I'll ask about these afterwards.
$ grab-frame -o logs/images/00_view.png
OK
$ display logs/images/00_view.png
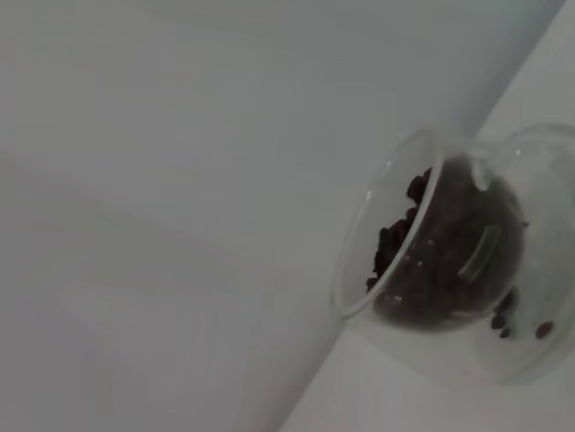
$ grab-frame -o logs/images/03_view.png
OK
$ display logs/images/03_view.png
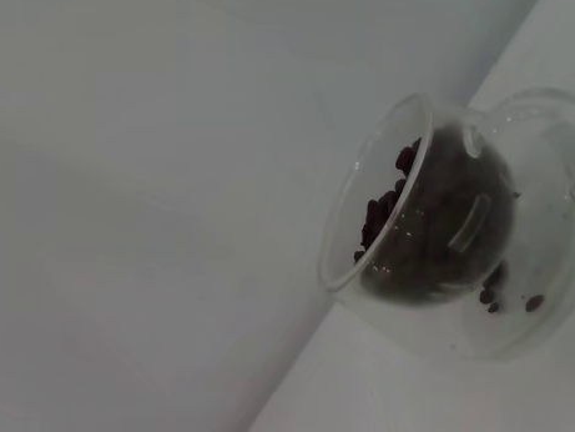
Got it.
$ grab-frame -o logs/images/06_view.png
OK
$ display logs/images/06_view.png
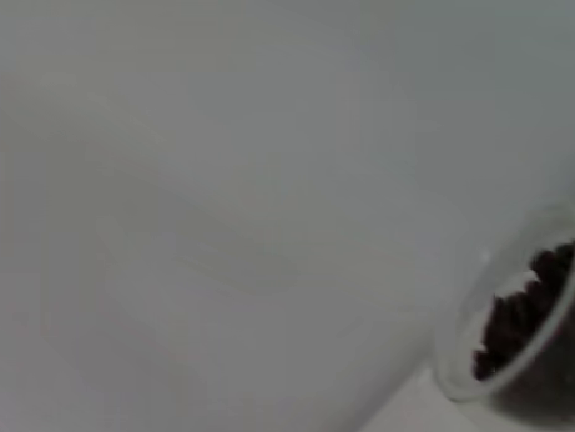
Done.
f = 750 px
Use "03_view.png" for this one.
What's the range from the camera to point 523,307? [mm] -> 302
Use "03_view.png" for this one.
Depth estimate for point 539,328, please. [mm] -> 292
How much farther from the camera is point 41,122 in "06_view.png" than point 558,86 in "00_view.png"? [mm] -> 79
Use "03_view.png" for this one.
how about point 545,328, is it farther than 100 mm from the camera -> yes
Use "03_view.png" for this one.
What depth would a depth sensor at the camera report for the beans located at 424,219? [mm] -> 273
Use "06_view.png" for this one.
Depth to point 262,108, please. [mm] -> 476
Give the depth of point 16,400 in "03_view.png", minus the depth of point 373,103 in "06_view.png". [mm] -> 100
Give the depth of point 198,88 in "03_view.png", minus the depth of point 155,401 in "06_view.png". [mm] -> -96
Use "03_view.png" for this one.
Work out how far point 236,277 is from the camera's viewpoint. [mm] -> 535
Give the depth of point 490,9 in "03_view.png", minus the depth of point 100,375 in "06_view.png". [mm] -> -96
